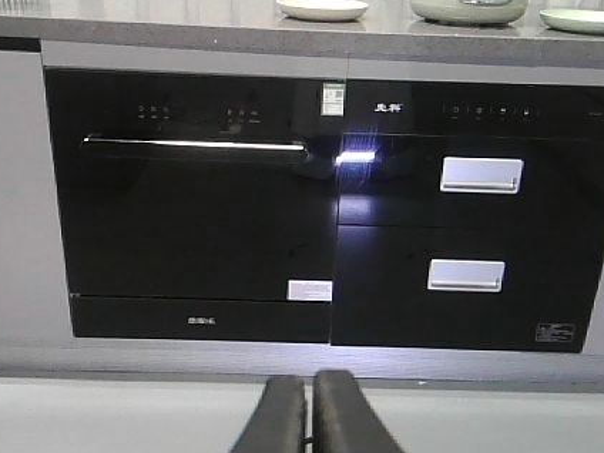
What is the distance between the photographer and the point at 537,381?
1.657 m

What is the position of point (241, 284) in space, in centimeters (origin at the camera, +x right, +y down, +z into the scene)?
(-13.2, 12.6, 153.9)

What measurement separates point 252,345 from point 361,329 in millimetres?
250

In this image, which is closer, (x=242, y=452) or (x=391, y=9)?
(x=242, y=452)

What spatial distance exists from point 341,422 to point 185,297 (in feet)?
4.868

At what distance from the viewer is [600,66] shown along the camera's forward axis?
53.37 inches

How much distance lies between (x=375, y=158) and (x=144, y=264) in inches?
21.29

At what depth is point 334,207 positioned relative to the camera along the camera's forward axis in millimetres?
1471

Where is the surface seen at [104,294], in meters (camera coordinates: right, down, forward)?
(-0.431, 0.148, 1.543)

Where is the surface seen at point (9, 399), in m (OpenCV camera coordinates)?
(-0.638, 0.378, 1.543)

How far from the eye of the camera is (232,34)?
4.357 ft

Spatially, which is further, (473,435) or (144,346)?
(144,346)

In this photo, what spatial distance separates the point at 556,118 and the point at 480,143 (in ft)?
0.497

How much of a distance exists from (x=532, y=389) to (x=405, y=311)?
36.9 cm

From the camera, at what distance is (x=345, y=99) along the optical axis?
4.531 ft

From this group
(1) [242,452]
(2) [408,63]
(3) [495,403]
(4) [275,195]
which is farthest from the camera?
(3) [495,403]

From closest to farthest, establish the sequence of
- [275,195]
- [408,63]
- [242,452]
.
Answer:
[242,452]
[408,63]
[275,195]

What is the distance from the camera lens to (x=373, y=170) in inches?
56.71

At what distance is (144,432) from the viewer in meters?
1.461

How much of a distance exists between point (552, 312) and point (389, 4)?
83.3 centimetres

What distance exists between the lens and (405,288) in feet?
5.095

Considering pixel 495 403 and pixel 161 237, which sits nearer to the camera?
pixel 161 237

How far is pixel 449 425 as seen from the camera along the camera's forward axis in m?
1.517
